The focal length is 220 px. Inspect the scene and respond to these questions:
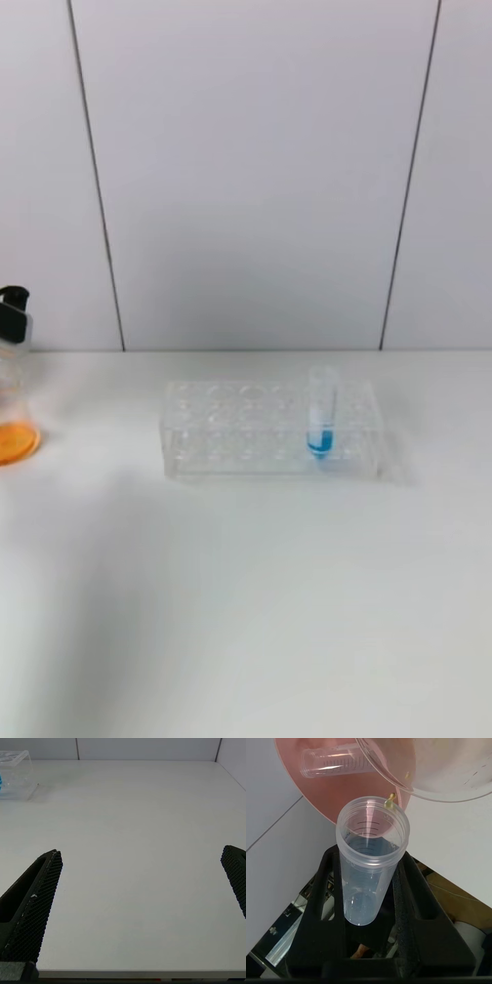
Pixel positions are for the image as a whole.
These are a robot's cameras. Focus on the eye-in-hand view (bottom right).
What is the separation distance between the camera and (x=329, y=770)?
235 mm

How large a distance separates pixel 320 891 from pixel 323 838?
1.840 ft

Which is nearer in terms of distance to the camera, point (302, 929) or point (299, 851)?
point (302, 929)

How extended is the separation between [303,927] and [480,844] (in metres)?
0.257

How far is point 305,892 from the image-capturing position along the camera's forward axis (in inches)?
101.44

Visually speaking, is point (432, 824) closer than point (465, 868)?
Yes

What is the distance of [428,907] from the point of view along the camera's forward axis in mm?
88

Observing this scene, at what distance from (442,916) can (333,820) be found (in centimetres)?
21.9

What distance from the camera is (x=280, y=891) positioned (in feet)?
1.900

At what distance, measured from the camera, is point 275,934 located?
3.014 meters

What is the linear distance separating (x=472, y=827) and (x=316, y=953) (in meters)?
0.245

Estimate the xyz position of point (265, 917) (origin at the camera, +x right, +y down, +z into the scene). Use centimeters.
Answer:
(-28.7, 15.7, 58.8)

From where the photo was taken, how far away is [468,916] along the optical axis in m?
2.087

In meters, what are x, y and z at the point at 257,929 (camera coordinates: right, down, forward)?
(-0.312, 0.193, 0.587)

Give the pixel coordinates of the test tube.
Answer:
(370, 854)

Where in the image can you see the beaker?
[456,769]

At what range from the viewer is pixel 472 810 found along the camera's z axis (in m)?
0.243

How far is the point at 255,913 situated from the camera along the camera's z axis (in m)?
0.522

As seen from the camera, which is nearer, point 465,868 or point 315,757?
point 315,757
